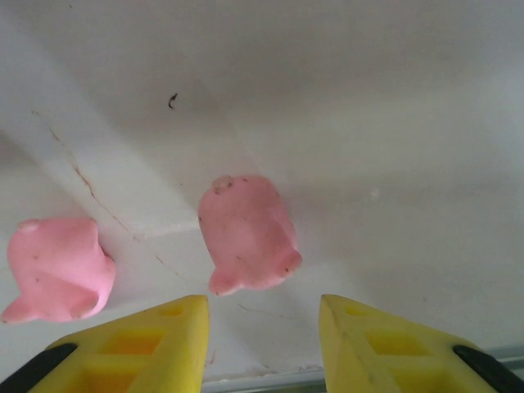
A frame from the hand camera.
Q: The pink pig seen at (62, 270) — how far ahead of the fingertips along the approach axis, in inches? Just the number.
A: 0.8
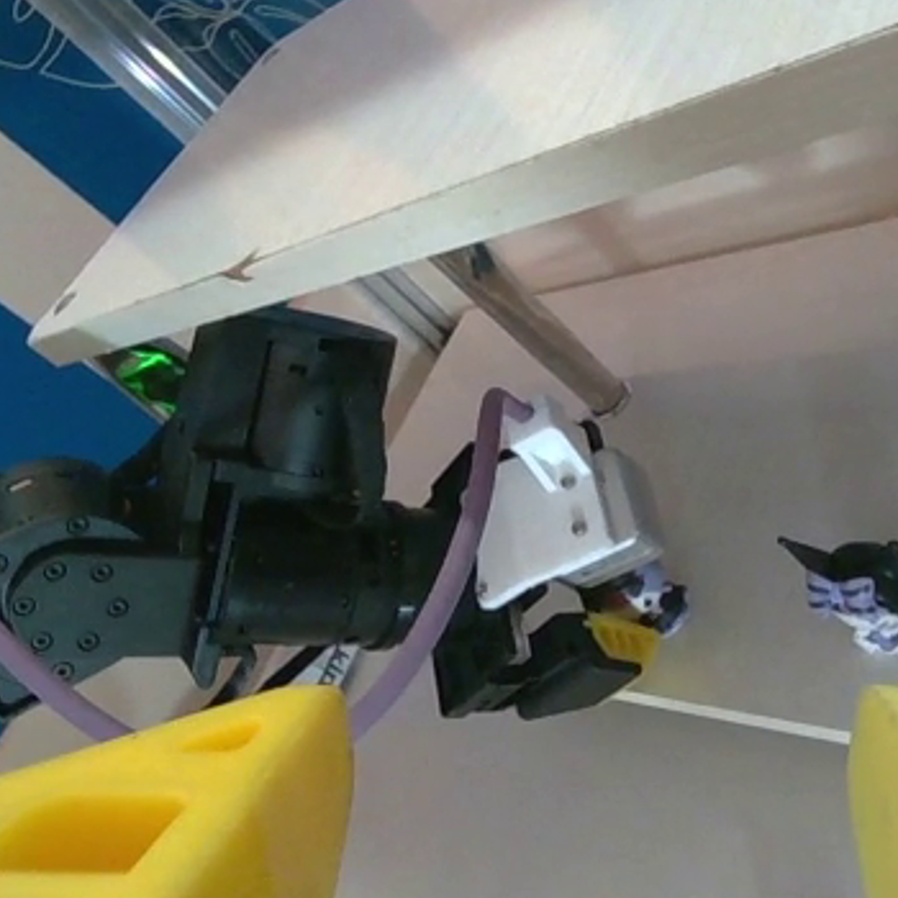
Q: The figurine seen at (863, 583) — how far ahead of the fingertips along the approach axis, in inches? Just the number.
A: 9.2
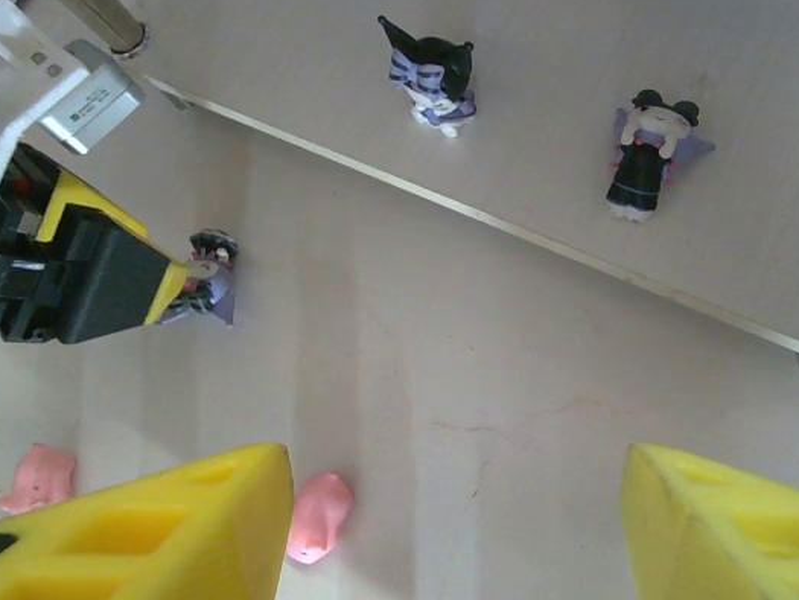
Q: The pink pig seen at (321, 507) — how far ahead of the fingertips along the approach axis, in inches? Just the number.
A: 6.0
